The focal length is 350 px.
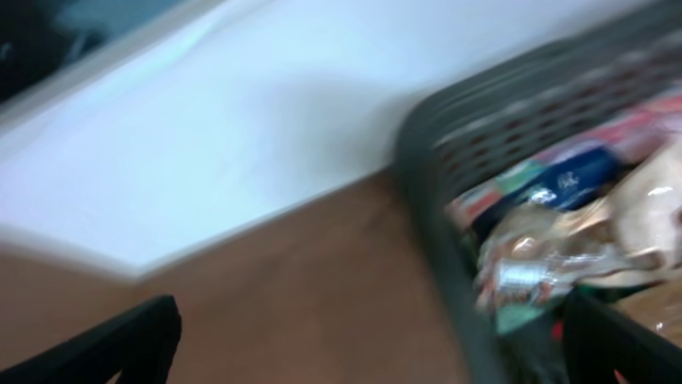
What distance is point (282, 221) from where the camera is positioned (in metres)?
0.663

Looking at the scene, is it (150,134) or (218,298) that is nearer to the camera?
(150,134)

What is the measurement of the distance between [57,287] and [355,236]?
513 millimetres

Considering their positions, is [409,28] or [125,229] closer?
[409,28]

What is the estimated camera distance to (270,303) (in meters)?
0.596

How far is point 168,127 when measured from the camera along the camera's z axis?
446 millimetres

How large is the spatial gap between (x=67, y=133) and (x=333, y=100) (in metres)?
0.328

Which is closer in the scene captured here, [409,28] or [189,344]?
[409,28]

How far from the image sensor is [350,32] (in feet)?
1.261

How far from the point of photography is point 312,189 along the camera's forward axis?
0.649 metres

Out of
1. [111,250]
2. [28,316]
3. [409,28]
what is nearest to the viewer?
[409,28]

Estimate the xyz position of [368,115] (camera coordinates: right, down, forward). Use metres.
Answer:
(0.037, -0.114, 0.514)

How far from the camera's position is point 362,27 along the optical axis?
1.253 ft

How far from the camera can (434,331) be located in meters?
0.485

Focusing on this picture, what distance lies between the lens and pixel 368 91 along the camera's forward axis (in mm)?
470

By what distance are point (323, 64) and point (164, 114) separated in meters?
0.205

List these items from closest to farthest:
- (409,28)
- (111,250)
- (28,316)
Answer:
1. (409,28)
2. (28,316)
3. (111,250)

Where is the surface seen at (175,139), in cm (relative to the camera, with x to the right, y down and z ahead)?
(-22.8, -7.3, 46.9)

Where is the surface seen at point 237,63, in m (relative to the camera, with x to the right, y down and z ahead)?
(-0.118, -0.145, 0.385)

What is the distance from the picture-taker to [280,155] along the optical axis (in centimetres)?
54.8

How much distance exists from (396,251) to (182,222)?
39.4cm

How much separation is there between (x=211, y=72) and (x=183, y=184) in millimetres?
232

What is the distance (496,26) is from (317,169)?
0.336 metres
